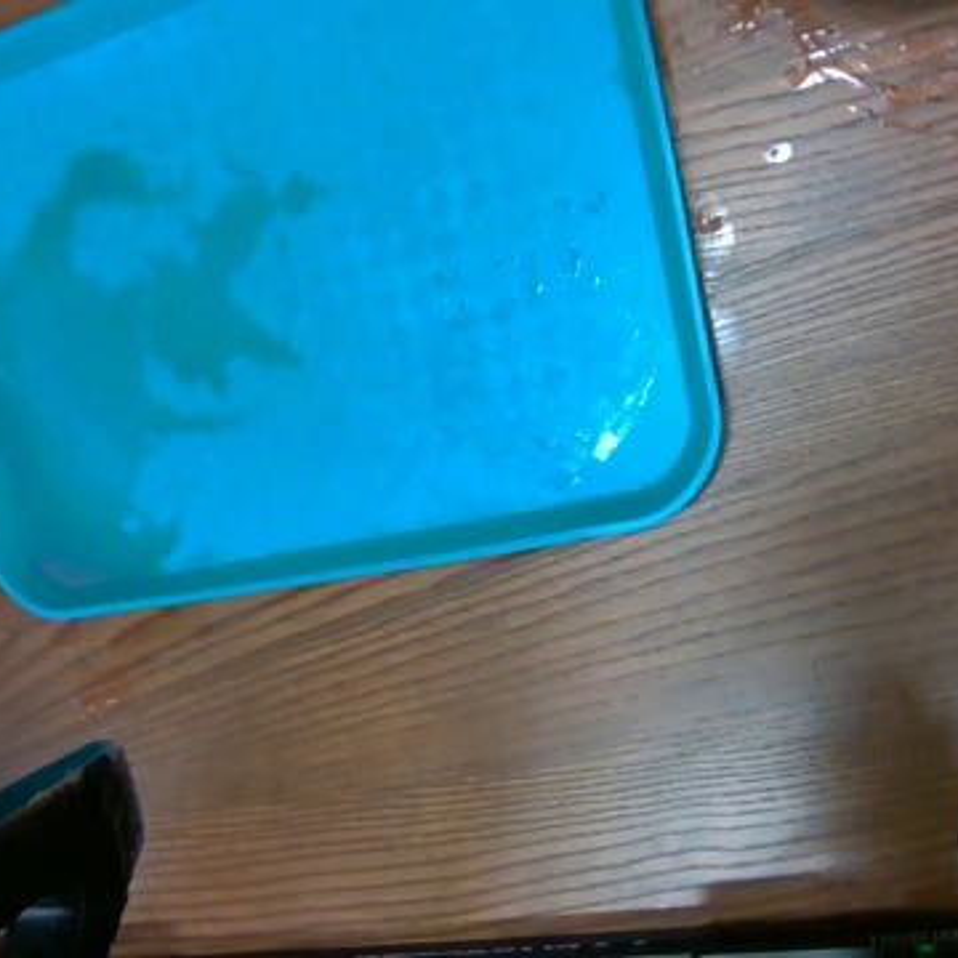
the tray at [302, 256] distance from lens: 42 centimeters
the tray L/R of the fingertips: left
